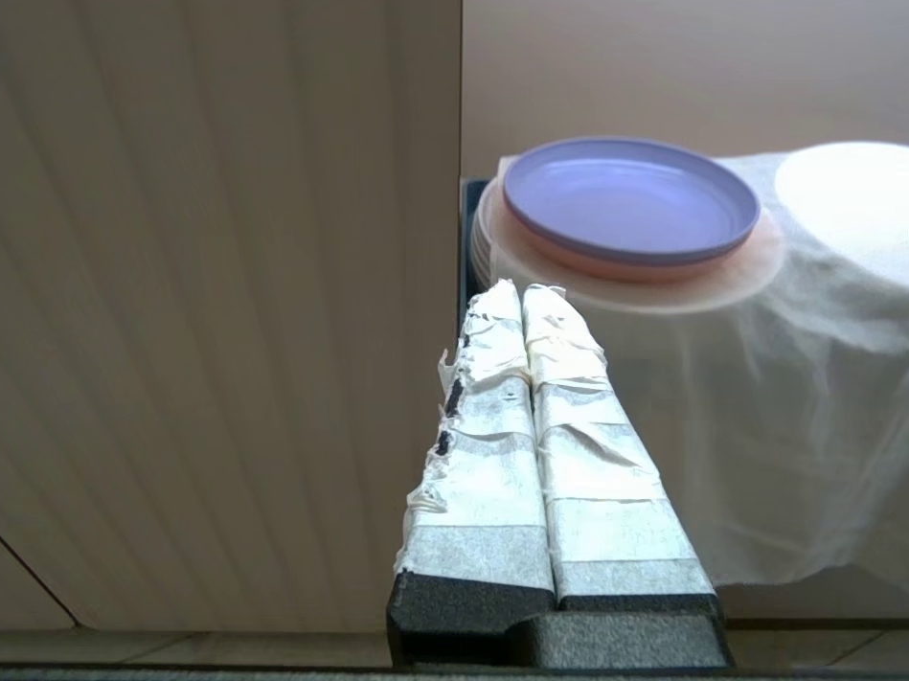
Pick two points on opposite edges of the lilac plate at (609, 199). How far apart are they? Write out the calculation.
True size ≈ 19.5 cm
Endpoints: (504, 190), (760, 213)
Size in the image = √((760 − 504)² + (213 − 190)²) = 257 px
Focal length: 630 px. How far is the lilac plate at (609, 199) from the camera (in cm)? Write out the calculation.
Depth = focal length × true size ÷ size in the image = 630 × 19.5 ÷ 257 = 47.8 cm
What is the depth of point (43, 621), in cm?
68.5
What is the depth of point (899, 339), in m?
0.452
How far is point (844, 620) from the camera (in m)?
0.746
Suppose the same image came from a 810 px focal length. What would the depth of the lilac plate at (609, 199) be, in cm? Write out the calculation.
Depth = focal length × true size ÷ size in the image = 810 × 19.5 ÷ 257 = 61.5 cm
